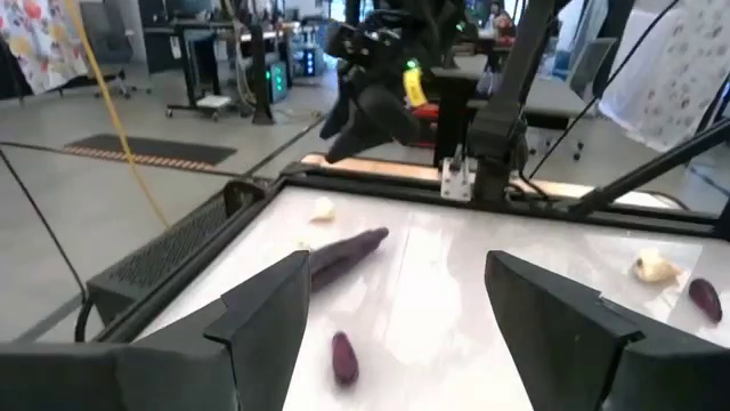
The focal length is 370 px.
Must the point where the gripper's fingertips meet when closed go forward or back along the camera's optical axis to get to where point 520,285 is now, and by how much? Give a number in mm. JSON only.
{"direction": "back", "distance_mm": 21}

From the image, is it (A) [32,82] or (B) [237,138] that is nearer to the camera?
(B) [237,138]

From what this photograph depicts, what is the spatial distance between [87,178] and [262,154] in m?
1.290

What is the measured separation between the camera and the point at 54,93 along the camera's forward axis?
16.052 ft

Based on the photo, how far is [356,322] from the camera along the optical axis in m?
0.395

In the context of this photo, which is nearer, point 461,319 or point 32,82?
point 461,319

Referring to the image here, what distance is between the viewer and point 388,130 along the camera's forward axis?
34.8 cm

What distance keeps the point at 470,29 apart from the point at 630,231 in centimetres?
42.9

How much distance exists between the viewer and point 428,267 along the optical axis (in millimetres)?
485

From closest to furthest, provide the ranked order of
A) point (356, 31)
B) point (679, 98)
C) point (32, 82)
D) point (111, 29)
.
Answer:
point (356, 31) → point (679, 98) → point (32, 82) → point (111, 29)

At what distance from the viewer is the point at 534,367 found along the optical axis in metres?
0.084

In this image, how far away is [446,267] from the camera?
486 millimetres

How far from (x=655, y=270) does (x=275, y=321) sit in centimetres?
53.6

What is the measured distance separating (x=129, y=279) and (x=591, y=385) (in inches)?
40.09

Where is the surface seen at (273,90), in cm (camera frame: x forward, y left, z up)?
(467.1, 120.1, 150.1)

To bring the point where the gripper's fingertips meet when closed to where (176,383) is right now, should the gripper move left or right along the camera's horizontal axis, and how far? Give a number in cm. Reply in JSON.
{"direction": "left", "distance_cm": 3.3}

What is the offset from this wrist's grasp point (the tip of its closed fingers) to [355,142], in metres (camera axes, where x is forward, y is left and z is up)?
(0.282, 0.024, 0.090)

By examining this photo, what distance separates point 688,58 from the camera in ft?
10.936

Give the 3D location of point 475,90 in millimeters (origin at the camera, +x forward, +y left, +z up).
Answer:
(1128, -327, 363)

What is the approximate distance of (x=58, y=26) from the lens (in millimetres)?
4724

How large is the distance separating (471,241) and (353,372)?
0.951ft

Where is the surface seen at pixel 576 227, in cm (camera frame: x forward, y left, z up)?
(58.8, -33.4, -2.9)

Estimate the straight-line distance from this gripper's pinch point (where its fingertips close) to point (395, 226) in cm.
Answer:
46.6

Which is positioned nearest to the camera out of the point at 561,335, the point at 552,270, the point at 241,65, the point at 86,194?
the point at 561,335

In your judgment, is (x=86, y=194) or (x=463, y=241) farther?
(x=86, y=194)

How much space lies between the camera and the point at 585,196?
1.960 feet

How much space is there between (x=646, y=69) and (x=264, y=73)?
13.407 ft
